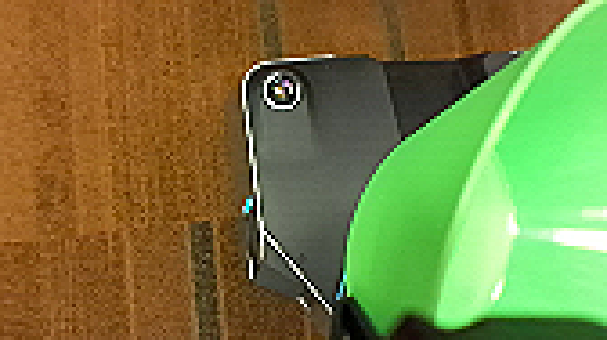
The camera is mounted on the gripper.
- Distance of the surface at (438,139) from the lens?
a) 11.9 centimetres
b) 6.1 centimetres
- a
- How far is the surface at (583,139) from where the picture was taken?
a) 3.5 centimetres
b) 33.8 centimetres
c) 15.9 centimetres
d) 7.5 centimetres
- c
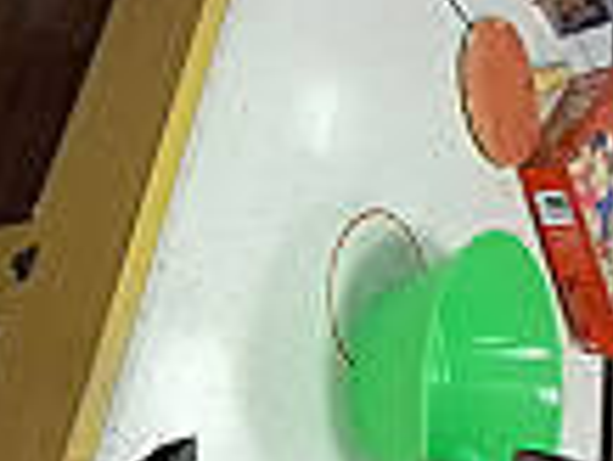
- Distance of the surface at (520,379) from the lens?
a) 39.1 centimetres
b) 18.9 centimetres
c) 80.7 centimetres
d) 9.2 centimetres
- a
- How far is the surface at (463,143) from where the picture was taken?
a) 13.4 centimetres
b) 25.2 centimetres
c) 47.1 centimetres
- c
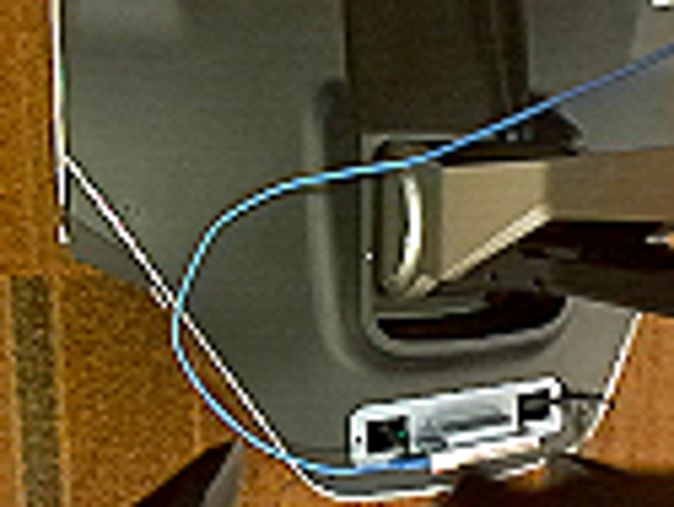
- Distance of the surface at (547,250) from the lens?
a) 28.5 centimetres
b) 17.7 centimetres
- a
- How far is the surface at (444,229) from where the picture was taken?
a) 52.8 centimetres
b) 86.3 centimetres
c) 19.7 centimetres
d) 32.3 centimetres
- d
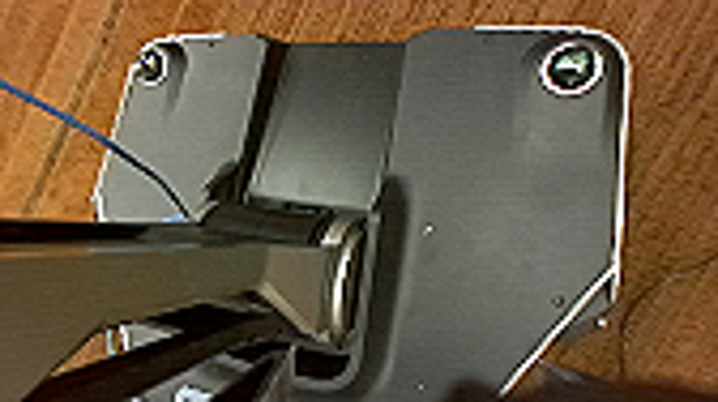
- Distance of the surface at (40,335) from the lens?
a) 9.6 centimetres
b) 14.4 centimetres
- b
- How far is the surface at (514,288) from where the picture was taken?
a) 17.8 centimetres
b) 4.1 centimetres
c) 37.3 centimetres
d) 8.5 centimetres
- c
